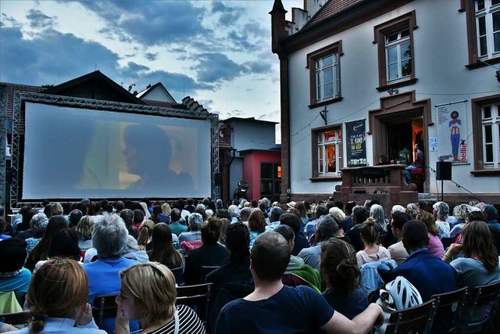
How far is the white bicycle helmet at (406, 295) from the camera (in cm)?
224.6
